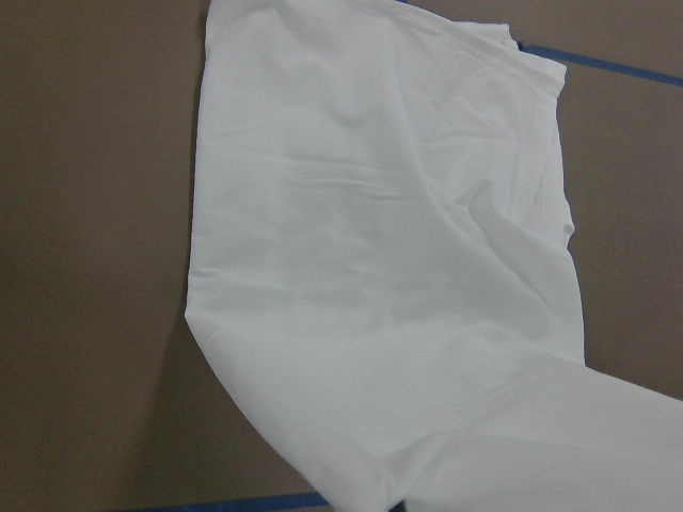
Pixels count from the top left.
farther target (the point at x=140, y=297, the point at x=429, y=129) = point at x=429, y=129
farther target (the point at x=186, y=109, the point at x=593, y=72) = point at x=593, y=72
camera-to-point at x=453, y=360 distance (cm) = 38.4
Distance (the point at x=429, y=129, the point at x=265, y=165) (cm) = 14.9
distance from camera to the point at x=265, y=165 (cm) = 38.3
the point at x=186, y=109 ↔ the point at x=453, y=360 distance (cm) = 27.9
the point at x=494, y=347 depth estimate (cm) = 40.9
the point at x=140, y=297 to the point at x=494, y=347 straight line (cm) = 27.8
